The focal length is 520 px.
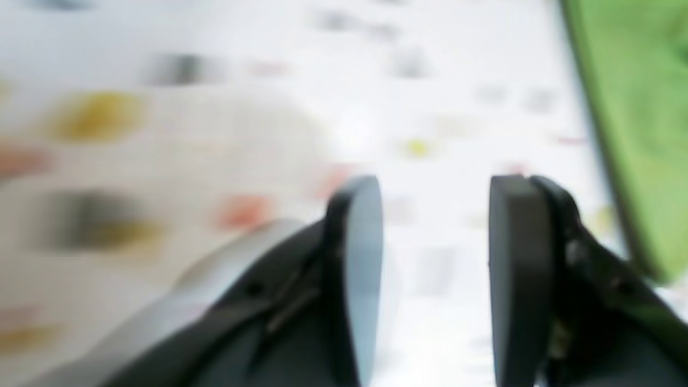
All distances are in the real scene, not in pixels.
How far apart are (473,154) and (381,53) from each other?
41mm

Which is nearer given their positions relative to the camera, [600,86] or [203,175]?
[203,175]

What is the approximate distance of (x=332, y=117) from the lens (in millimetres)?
146

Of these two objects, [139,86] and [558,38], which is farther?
[558,38]

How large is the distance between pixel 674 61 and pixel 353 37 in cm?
13.4

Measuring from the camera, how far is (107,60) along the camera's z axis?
13.0 cm

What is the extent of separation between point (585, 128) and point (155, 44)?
13.7 cm

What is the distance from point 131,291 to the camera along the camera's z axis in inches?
4.97

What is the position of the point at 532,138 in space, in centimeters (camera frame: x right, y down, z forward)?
(6.4, -1.9, 16.9)

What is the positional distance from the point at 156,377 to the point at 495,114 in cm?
12.9

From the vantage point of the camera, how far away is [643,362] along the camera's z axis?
0.064 meters

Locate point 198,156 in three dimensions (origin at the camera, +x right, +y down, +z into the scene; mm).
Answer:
(-33, -8, 134)

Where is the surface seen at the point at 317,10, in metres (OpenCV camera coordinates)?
(-0.006, -0.048, 0.147)

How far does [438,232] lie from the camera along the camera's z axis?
0.154 m

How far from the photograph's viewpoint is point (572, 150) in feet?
0.575

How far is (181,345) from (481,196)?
109mm

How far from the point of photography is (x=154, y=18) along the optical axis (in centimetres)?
13.4

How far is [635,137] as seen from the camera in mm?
178

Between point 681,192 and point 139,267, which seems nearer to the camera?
point 139,267

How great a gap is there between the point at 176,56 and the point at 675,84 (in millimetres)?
179

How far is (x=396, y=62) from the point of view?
15.3 centimetres
